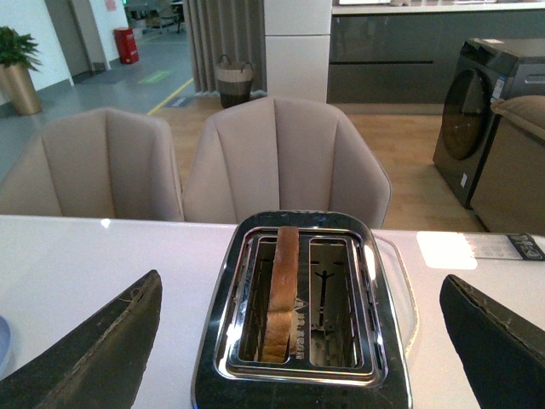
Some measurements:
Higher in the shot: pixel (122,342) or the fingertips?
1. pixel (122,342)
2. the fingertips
2.
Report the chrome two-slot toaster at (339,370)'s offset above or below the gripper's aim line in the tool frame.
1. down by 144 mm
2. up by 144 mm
1.
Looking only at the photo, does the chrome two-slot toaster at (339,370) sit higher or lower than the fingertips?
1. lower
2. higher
1.
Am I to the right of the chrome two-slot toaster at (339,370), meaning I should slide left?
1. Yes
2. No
2.
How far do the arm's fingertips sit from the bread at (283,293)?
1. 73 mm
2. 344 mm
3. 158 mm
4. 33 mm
3.
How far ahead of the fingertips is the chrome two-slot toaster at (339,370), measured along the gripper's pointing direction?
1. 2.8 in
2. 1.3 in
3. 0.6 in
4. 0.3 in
1.
